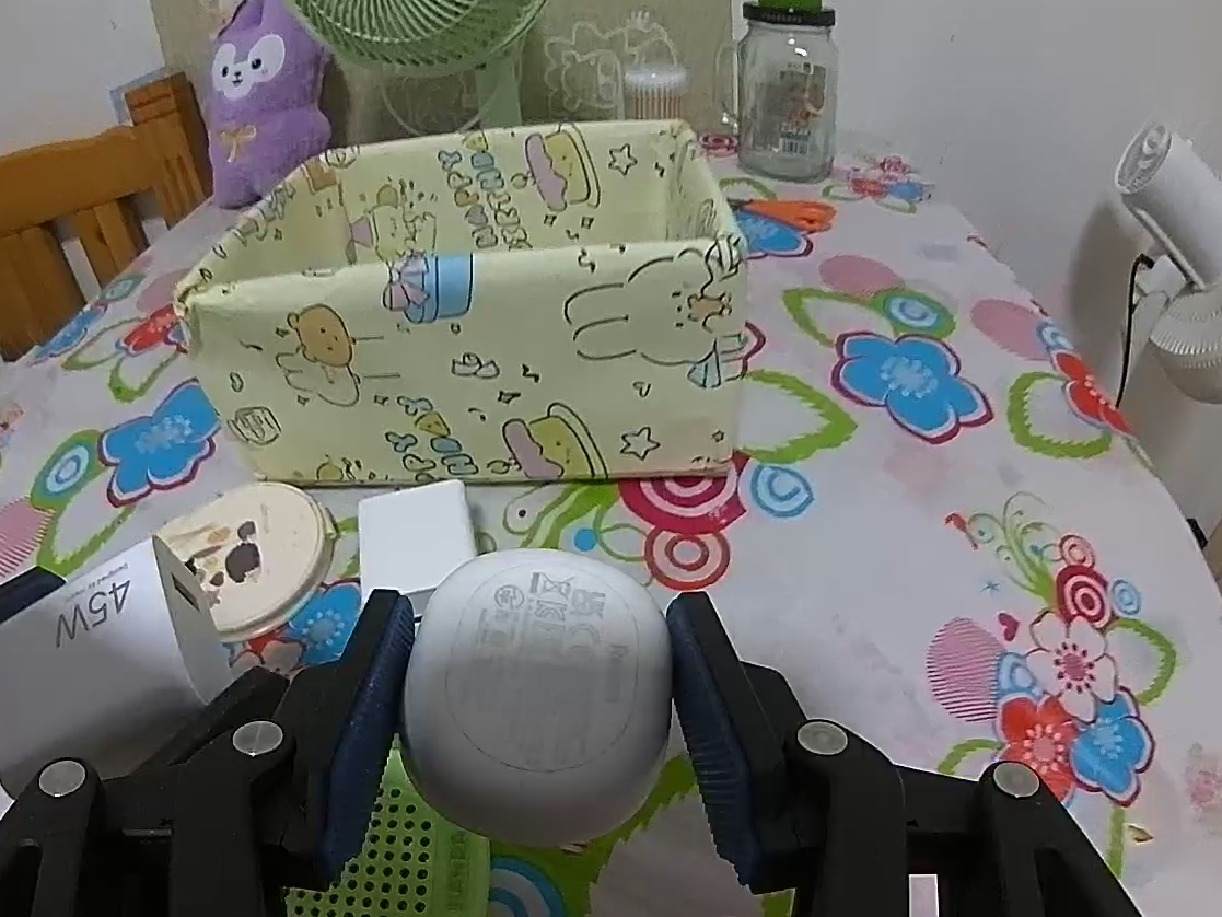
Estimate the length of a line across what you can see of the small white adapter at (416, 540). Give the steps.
Real size ≈ 3.9 cm
Opposite edges: (359, 552), (473, 529)
Size in the image = √((473 - 359)² + (552 - 529)²) = 116 px
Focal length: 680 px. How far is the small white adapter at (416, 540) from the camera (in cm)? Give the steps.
Depth = focal length × real size / size in the image = 680 × 3.9 / 116 = 22.9 cm
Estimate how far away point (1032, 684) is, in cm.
16.4
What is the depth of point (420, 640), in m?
0.108
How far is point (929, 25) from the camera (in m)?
0.478
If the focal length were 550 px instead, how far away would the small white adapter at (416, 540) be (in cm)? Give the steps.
Depth = focal length × real size / size in the image = 550 × 3.9 / 116 = 18.5 cm
